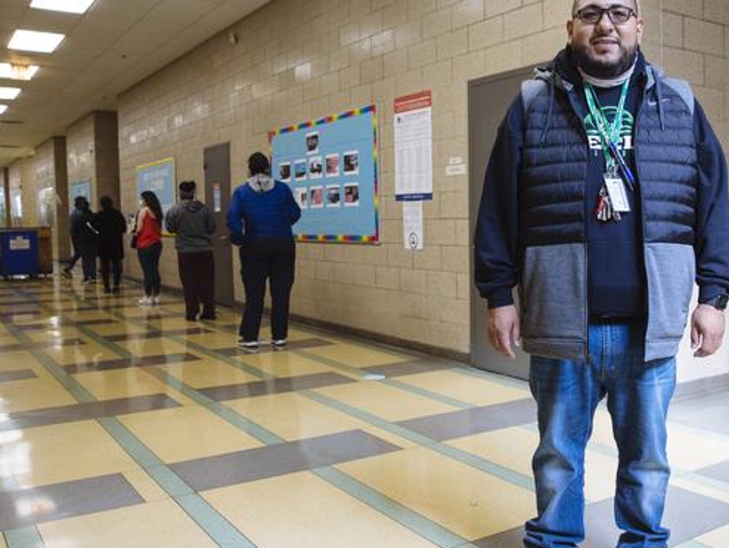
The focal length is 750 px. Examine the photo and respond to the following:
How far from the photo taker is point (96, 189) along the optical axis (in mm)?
14711

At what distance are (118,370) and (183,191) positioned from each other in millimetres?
2645

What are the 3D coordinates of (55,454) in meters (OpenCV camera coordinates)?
(-1.35, 0.79, 3.35)

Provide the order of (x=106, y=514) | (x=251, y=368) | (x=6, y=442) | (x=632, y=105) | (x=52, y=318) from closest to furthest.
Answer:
(x=632, y=105) → (x=106, y=514) → (x=6, y=442) → (x=251, y=368) → (x=52, y=318)

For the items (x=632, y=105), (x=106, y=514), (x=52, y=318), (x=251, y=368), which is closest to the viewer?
(x=632, y=105)

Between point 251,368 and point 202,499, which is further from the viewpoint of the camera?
point 251,368

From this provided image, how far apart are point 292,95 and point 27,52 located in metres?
4.53

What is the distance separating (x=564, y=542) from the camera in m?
2.01

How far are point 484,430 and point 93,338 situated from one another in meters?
4.13

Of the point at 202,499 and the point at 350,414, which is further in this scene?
the point at 350,414

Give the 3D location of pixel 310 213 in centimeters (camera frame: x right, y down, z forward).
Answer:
(-51, -57, 714)

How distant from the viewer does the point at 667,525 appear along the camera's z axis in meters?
2.46

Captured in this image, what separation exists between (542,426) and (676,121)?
870 mm

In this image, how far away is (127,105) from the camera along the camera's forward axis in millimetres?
12524

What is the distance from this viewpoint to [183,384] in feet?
15.3

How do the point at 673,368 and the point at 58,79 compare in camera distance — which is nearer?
the point at 673,368

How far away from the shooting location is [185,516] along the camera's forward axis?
2620mm

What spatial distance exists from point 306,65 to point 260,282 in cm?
234

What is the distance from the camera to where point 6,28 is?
336 inches

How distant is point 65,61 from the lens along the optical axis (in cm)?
1031

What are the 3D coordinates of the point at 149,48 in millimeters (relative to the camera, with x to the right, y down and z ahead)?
(-2707, -2852, 9570)

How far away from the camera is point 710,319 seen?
1.91 meters

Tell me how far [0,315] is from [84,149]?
7.97 meters
